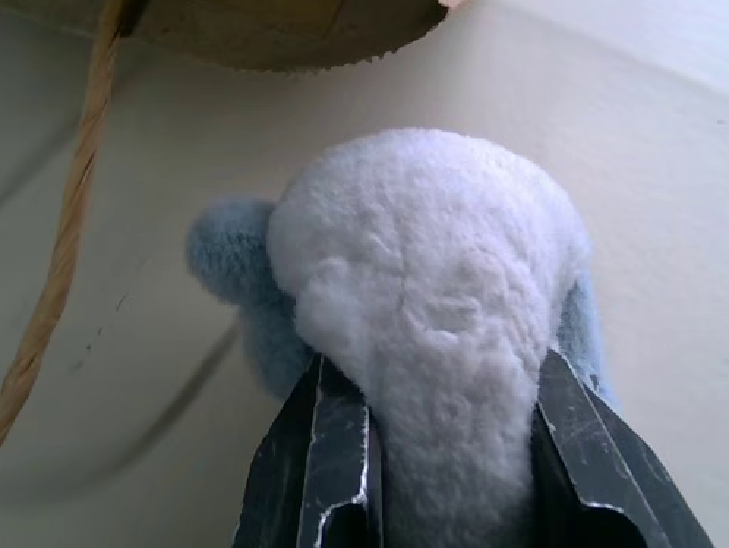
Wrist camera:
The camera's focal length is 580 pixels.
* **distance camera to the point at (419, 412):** 6.2 cm
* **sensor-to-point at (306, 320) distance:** 7.3 cm
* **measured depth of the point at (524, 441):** 6.3 cm
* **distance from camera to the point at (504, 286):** 6.8 cm
